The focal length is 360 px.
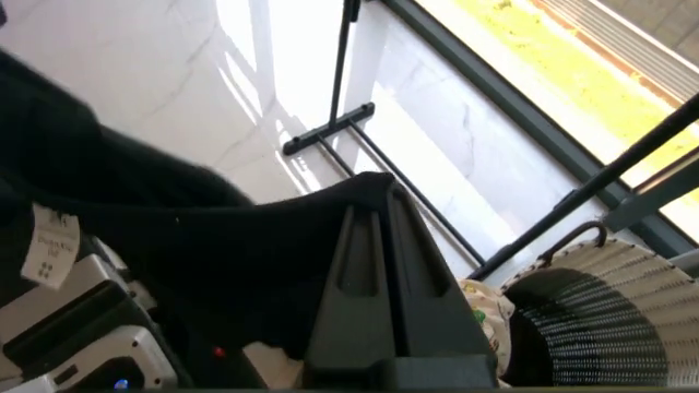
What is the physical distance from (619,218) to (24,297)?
4.650ft

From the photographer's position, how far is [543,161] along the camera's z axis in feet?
4.097

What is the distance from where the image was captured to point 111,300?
494 millimetres

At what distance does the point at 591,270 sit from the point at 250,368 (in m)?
0.697

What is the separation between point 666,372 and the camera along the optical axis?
676 mm

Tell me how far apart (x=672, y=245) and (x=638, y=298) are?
54.3 cm

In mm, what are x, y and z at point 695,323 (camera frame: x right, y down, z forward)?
(646, 237, 643)

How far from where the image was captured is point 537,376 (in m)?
0.853

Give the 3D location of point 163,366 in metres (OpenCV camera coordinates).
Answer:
(-0.244, 0.227, 0.464)

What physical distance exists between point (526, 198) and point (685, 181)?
15.25 inches

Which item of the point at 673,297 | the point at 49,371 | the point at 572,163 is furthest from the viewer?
the point at 572,163

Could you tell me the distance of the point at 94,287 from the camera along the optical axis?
19.32 inches

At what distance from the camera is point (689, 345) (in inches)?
25.75

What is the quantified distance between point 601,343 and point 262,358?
2.422 ft

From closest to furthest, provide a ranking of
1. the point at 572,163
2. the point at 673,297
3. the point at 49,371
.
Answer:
the point at 49,371
the point at 673,297
the point at 572,163

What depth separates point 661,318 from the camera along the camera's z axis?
0.680 metres

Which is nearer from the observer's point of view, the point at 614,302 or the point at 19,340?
the point at 19,340

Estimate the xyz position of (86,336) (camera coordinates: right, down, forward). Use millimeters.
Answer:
(-351, 191, 471)

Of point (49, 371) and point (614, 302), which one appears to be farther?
point (614, 302)

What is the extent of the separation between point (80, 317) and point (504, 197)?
3.628 feet

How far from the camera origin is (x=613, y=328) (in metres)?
0.751

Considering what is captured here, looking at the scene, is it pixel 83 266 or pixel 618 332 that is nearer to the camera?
pixel 83 266

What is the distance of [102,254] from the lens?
0.523 meters
